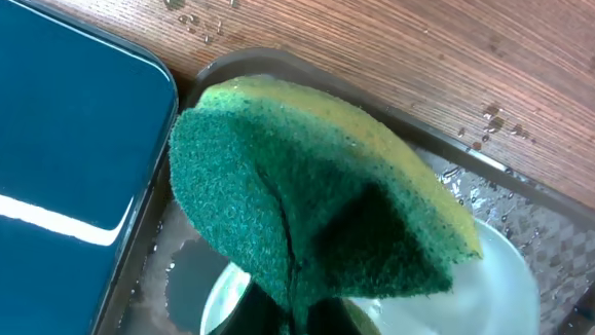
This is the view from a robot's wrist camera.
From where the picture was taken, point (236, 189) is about 8 centimeters away.
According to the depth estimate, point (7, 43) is 17 centimeters from the camera.
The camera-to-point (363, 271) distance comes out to 7 centimeters.
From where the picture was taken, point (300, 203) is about 7 centimeters away.
